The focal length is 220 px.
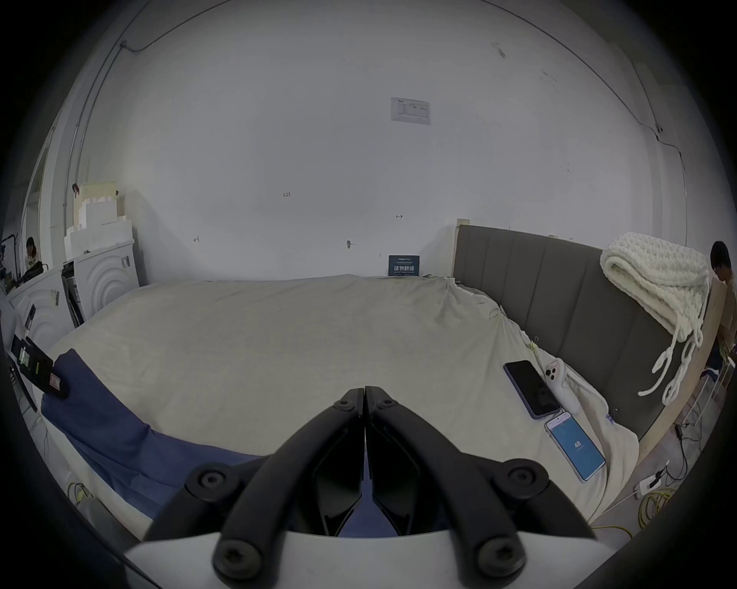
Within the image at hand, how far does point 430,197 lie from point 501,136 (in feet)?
2.228

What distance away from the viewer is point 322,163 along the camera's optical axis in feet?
3.284

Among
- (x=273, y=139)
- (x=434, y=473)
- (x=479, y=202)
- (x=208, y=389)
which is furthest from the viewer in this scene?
(x=479, y=202)

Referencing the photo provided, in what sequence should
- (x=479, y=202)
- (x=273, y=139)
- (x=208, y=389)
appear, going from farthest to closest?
(x=479, y=202)
(x=273, y=139)
(x=208, y=389)

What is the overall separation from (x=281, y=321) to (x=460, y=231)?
3.106 feet

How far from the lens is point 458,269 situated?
105.1 centimetres

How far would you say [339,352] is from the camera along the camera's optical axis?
51.3 cm

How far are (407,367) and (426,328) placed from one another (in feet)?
0.606

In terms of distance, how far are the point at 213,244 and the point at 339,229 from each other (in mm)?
786

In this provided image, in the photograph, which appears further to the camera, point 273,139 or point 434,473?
point 273,139

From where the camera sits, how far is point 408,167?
3.397ft

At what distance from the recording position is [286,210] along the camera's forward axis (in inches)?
42.19

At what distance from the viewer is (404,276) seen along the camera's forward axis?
121.6cm

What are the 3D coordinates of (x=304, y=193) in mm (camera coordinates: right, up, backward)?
(-341, 543, -1049)

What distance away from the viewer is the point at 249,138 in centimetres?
90.2

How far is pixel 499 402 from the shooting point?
0.343 m

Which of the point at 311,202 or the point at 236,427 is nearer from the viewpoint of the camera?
the point at 236,427

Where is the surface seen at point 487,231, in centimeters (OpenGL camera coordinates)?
(48.3, 25.9, -78.2)

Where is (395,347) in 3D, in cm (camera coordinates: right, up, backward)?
(6.7, -13.2, -52.9)

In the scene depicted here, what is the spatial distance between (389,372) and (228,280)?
1.139m

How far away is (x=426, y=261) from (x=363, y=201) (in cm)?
48.7

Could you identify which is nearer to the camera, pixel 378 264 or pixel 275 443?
pixel 275 443

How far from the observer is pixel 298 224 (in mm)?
1102
